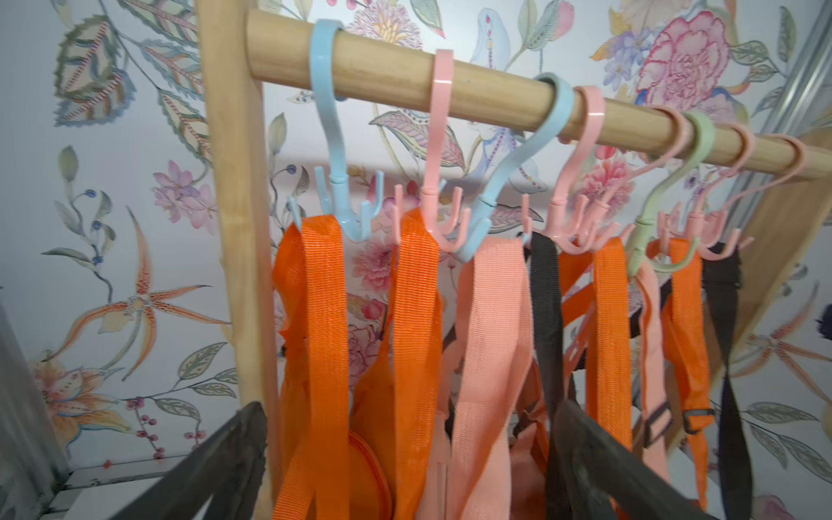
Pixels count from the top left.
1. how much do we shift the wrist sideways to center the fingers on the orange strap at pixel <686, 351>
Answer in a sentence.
To line the gripper up with the orange strap at pixel <686, 351>, it needs to move 10.2in to the right.
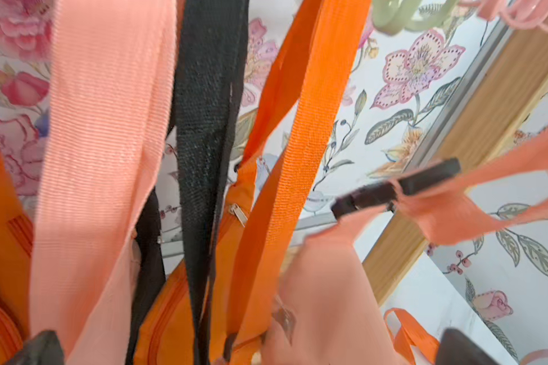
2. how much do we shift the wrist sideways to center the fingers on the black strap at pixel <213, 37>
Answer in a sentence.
To line the gripper up with the black strap at pixel <213, 37>, it needs to move 0.6in to the left.
